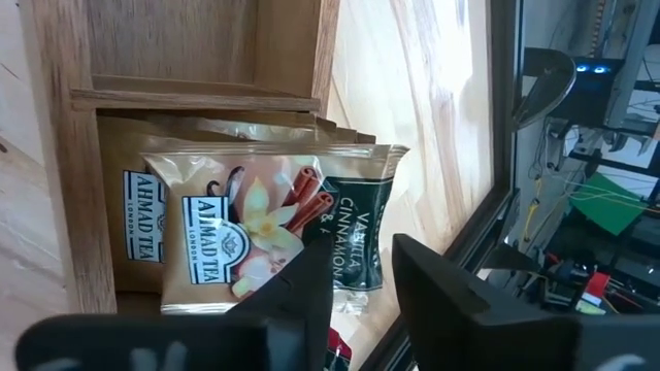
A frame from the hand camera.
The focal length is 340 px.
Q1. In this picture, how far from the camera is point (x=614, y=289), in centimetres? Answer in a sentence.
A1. From the viewpoint of this photo, point (x=614, y=289) is 329.8 cm away.

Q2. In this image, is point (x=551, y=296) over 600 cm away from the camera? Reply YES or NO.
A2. NO

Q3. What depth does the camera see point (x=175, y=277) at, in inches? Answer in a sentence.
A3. The camera is separated from point (x=175, y=277) by 3.7 in.

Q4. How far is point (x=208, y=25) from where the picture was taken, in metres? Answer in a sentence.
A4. In this image, the depth of point (x=208, y=25) is roughly 0.124 m.

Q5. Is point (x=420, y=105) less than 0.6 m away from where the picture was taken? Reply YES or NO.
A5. YES

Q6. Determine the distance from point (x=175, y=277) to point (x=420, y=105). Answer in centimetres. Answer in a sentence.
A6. Measured in 3D, the distance from point (x=175, y=277) to point (x=420, y=105) is 20.7 cm.

